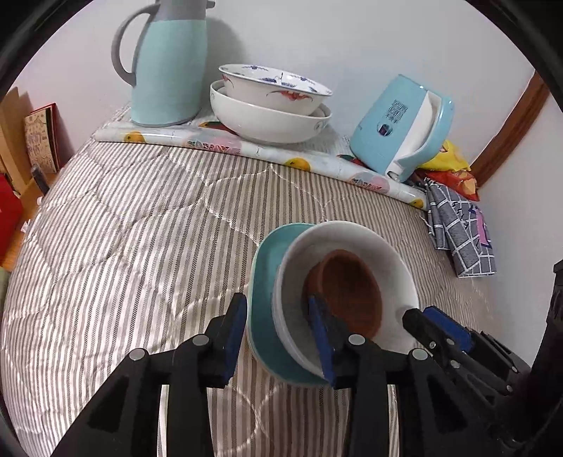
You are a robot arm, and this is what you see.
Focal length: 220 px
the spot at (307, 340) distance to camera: 13.1 cm
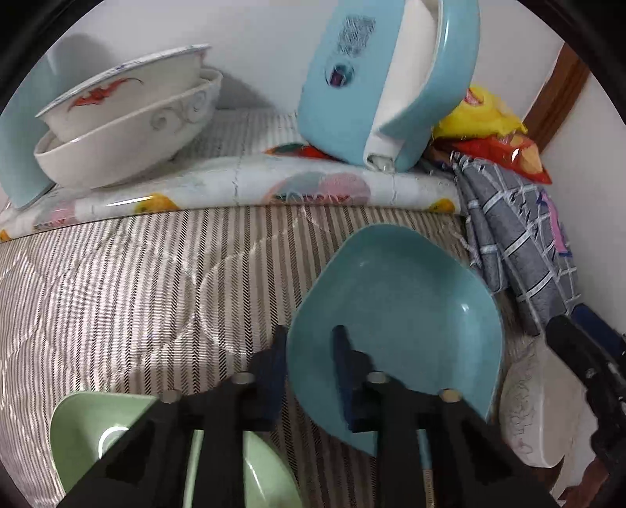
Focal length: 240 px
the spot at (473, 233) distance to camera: 19.0 cm
